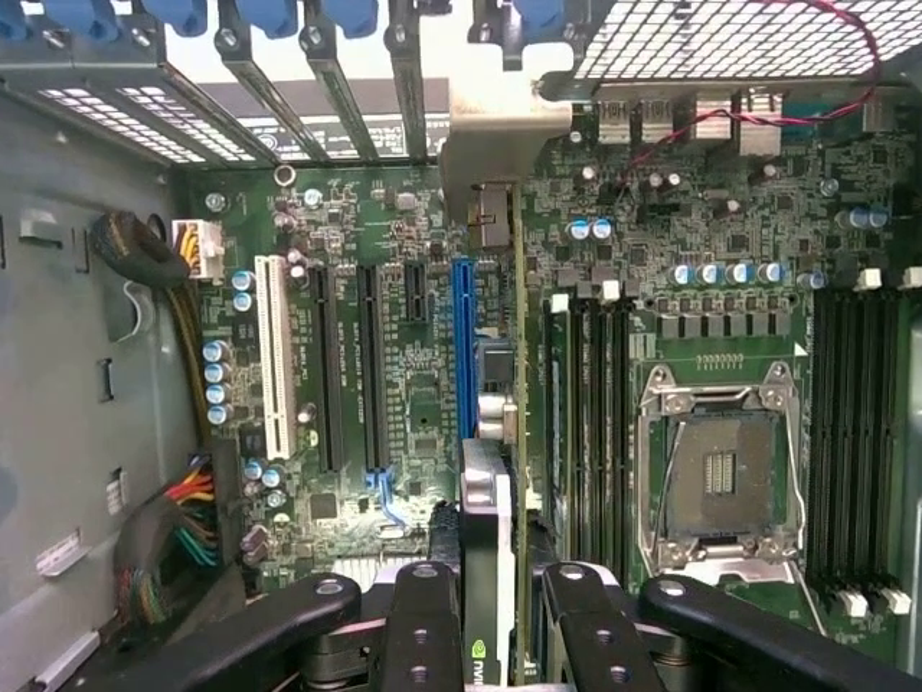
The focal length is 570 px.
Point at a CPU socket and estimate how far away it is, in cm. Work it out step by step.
Position in the image: (715, 446)
Endpoints: (717, 385), (722, 577)
Apparent size = √((722 − 717)² + (577 − 385)²) = 192 px
Real size ≈ 8.7 cm
Depth = focal length × real size ÷ apparent size = 570 × 8.7 ÷ 192 = 25.8 cm
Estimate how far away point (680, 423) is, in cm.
25.7
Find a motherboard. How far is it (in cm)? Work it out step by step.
Position in the image: (702, 287)
Endpoints: (204, 347), (904, 394)
Apparent size = √((904 − 204)² + (394 − 347)²) = 702 px
Real size ≈ 31.7 cm
Depth = focal length × real size ÷ apparent size = 570 × 31.7 ÷ 702 = 25.7 cm
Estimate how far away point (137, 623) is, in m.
0.186
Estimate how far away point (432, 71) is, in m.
0.149
